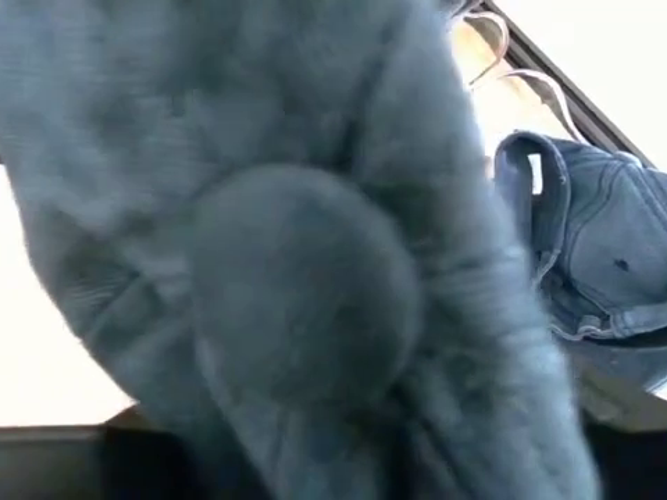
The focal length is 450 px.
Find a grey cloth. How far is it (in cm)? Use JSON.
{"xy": [655, 278], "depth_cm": 27.2}
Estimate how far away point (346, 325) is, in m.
0.057
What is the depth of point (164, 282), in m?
0.061
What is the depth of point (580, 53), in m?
0.407
